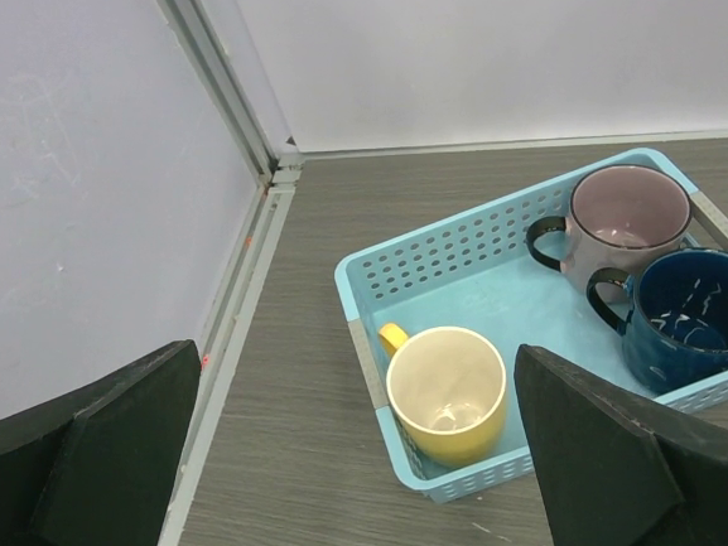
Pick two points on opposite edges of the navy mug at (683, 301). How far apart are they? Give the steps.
Real span ~ 9.2 cm
Edge pixels: (666, 255), (711, 374)
Span in pixels = sqrt((711 - 666)**2 + (374 - 255)**2) = 127 px
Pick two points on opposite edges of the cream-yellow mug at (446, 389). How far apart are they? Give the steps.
Real span ~ 9.6 cm
Edge pixels: (446, 327), (446, 464)
Span in pixels = 464 - 327 = 137 px
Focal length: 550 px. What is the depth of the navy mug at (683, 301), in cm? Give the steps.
Depth = focal length * real span / span in pixels = 550 * 9.2 / 127 = 39.8 cm
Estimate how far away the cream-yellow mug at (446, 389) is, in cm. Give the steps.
Depth = focal length * real span / span in pixels = 550 * 9.6 / 137 = 38.5 cm
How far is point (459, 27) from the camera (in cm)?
54.3
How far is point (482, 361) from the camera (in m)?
0.39
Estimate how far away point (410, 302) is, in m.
0.53
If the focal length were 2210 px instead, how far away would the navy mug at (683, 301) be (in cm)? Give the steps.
Depth = focal length * real span / span in pixels = 2210 * 9.2 / 127 = 160.1 cm
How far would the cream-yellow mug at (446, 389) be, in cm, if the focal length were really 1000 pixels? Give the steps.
Depth = focal length * real span / span in pixels = 1000 * 9.6 / 137 = 70.1 cm
